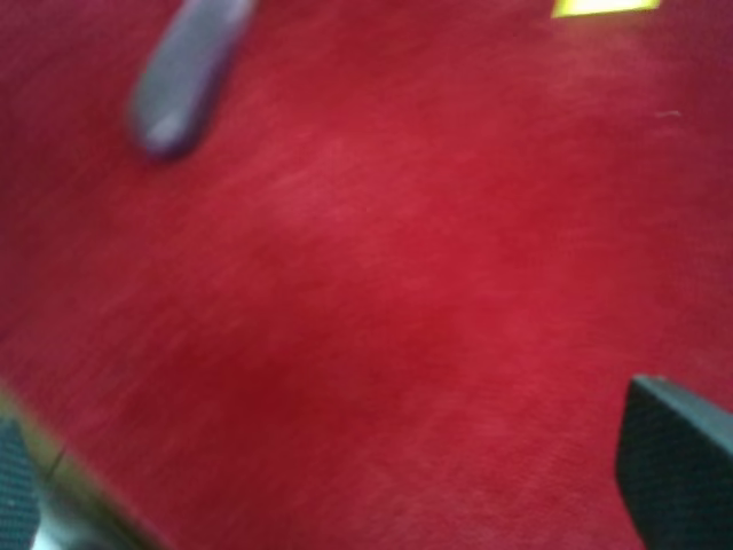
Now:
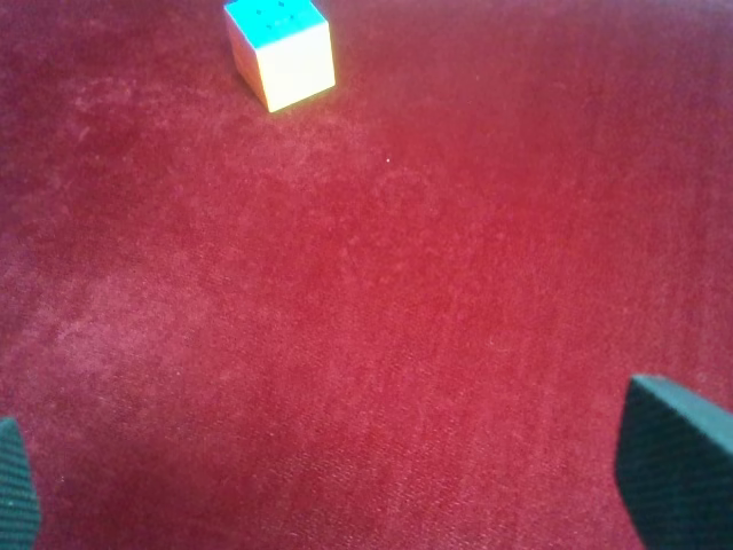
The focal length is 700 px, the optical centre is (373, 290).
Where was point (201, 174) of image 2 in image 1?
[467, 57]
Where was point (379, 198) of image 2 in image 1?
[644, 153]
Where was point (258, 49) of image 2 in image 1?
out of view
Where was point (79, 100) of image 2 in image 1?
out of view
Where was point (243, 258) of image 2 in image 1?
[476, 163]
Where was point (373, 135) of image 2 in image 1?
[667, 80]
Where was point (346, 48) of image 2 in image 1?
out of view
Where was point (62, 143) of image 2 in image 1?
out of view
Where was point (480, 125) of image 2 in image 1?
out of view
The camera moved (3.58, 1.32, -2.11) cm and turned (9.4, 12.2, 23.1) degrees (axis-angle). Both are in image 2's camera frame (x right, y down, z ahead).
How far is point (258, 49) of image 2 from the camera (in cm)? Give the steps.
Match in image 1: out of view, so can't triangulate
Depth ≈ 49.6 cm
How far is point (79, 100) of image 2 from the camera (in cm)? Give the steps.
Match in image 1: out of view, so can't triangulate
Depth ≈ 54.5 cm
